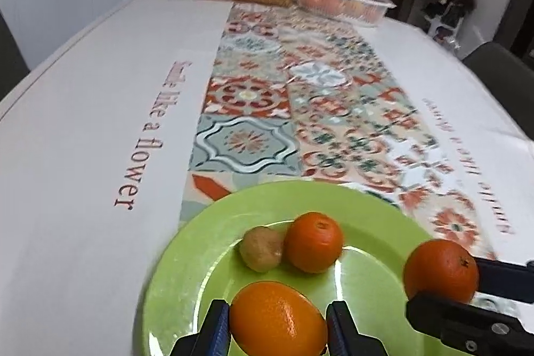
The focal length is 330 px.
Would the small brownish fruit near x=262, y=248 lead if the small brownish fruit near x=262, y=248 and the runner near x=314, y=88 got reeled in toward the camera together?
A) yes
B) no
A

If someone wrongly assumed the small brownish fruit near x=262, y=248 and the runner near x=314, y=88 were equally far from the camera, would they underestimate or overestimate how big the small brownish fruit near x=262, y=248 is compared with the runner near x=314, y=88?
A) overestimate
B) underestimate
A

